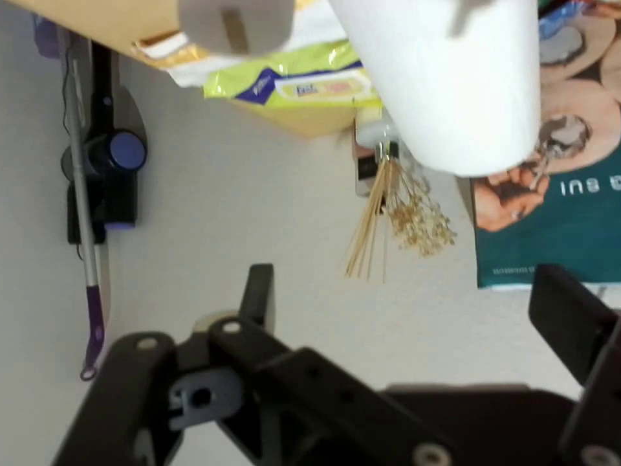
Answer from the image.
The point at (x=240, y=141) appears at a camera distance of 91.5 cm.
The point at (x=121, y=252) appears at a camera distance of 111.5 cm.
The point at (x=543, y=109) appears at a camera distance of 46.6 cm.
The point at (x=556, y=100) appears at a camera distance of 46.2 cm.
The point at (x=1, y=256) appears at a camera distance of 101.9 cm.
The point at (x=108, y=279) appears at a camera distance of 112.7 cm.
